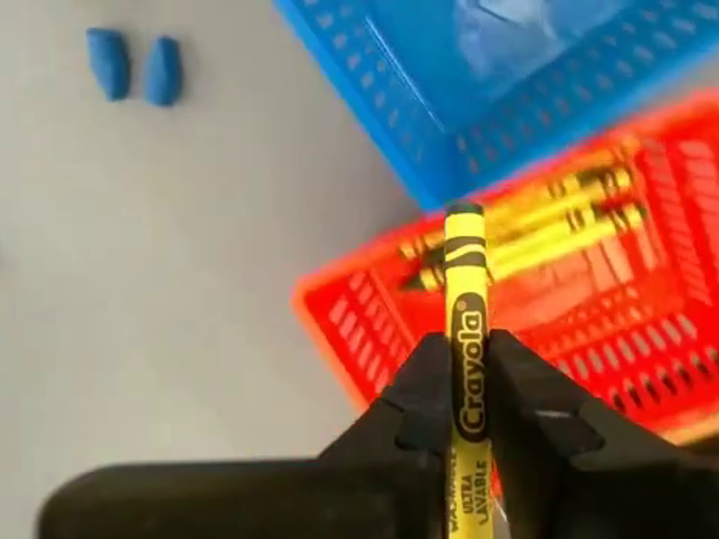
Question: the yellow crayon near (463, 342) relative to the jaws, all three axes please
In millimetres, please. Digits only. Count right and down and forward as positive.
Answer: -1, -9, -8

